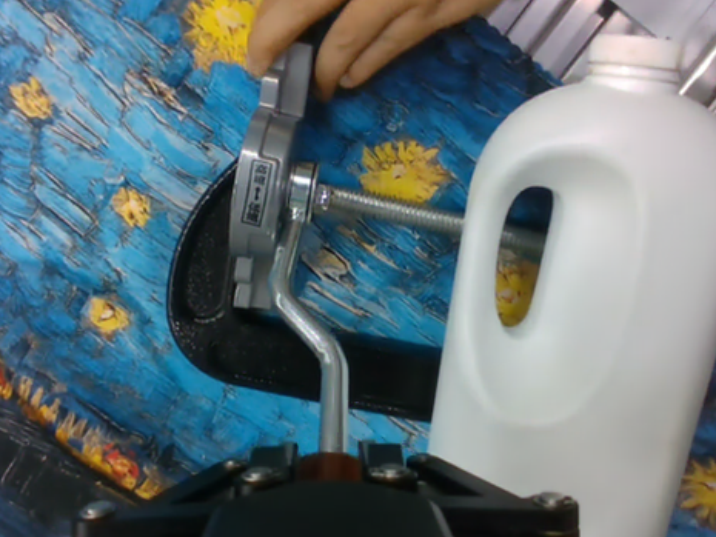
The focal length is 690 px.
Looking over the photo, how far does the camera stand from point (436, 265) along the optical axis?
41.1 centimetres

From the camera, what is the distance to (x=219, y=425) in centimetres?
43.8

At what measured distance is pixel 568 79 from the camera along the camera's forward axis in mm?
390

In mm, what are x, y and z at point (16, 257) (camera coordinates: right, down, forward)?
(-203, -6, 410)

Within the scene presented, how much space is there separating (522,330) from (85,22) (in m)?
0.285

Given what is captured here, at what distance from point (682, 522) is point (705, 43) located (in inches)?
11.56

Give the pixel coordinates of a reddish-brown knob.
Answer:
(333,460)

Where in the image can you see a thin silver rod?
[308, 336]

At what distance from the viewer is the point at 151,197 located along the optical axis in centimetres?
39.7

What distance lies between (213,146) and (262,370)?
13.3 cm

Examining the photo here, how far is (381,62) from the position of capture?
1.153 feet

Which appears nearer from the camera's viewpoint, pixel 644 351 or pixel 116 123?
pixel 644 351

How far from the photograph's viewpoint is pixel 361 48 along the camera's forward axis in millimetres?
343

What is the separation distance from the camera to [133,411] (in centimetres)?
43.4

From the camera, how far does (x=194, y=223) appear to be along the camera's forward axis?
1.280 ft

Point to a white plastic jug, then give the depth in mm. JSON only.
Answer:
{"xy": [595, 286], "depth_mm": 316}

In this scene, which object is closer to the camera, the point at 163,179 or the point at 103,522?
the point at 103,522

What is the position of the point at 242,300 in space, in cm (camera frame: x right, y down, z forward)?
(-6.4, 1.8, 38.3)

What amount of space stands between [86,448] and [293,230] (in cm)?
20.9

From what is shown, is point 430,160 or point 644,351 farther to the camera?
point 430,160
